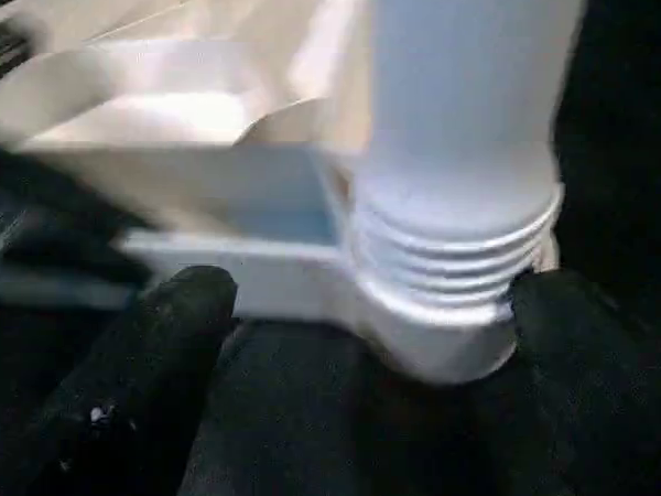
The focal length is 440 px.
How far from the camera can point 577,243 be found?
14.7 cm

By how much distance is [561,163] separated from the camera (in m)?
0.177

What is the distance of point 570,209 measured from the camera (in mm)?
158

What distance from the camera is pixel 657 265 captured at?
0.135 m

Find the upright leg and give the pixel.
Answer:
(459,148)

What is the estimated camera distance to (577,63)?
241 mm

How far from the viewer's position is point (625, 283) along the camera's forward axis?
133 millimetres
